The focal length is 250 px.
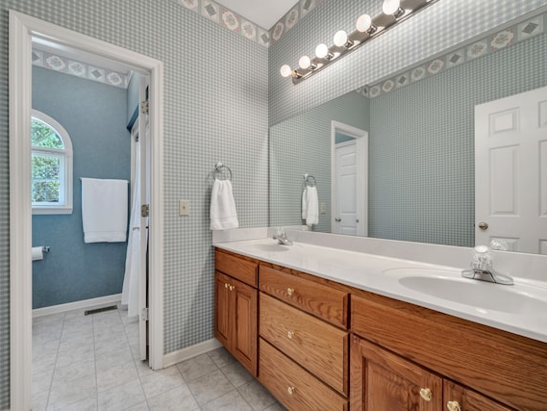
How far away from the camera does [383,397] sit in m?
0.81

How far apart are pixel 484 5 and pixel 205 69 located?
1.56m

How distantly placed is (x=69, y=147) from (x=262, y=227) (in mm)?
2252

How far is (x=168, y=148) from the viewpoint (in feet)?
5.36

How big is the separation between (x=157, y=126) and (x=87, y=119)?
173 centimetres

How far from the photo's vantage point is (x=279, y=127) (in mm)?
2098

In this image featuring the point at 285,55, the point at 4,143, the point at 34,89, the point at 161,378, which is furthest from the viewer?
the point at 34,89

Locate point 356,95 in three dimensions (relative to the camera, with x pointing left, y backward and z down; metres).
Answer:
(-0.50, -1.54, -0.67)

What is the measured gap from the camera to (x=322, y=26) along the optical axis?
5.68 feet

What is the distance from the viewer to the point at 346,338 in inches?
36.1

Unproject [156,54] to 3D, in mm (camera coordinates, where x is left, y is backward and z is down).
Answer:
(757, -1597, -971)

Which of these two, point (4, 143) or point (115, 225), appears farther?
point (115, 225)

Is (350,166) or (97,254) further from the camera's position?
(97,254)

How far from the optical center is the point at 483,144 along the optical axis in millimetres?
1064

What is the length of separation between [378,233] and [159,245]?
1.33m

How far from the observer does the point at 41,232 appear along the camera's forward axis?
96.3 inches

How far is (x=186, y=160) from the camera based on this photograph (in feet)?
5.60

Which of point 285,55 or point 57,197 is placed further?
point 57,197

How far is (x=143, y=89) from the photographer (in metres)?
1.73

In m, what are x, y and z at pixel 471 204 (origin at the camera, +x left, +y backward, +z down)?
(-0.84, -1.09, 0.00)

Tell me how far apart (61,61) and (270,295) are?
316 centimetres

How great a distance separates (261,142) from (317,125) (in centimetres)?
54

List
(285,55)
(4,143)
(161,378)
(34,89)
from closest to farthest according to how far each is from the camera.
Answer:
(4,143) → (161,378) → (285,55) → (34,89)
